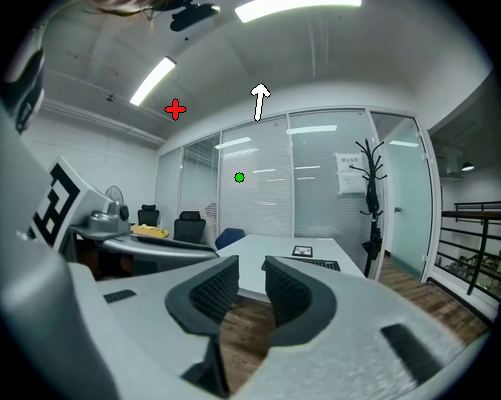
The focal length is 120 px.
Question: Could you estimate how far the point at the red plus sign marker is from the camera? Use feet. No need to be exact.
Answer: 8 feet.

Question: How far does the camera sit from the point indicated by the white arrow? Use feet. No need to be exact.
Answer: 5 feet.

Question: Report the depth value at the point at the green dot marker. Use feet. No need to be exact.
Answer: 6 feet.

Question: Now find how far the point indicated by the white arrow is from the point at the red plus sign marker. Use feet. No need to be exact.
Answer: 8 feet.

